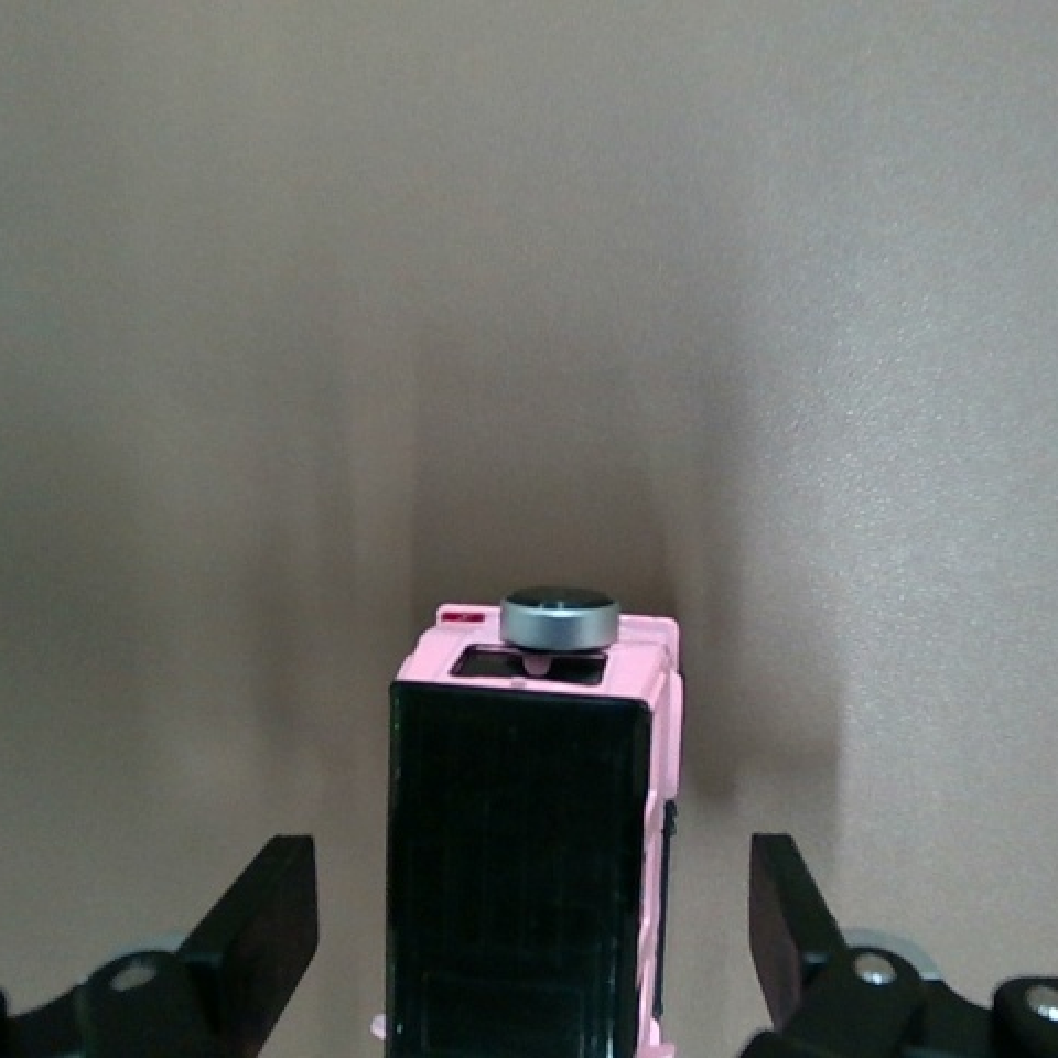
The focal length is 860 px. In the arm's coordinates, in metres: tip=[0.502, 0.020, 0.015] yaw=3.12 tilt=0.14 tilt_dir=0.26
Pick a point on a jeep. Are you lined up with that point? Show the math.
Jeep: pixel (536, 860)
Where the gripper would land: (533, 861)
Gap right in the picture ≈ 0.008 m
Gap up in the picture ≈ 0.017 m
Picture right, in the arm's axes = (cos(yaw), sin(yaw)) = (cos(3.12), sin(3.12)) = (-1.000, 0.022)
Picture up, in the arm's axes = (-sin(yaw), cos(yaw)) = (-0.022, -1.000)
Move = gap right × picture right + gap up × picture up = 0.008 × (-1.000, 0.022) + 0.017 × (-0.022, -1.000) = (-0.008, -0.017) m
Target = tip + move = (0.502, 0.020) + (-0.008, -0.017) = (0.494, 0.003) m
Length of the move = √((-0.008)² + (-0.017)²) = 0.019 m
Lined up (within 0.02 m)? 0.019 < 0.02, so yes
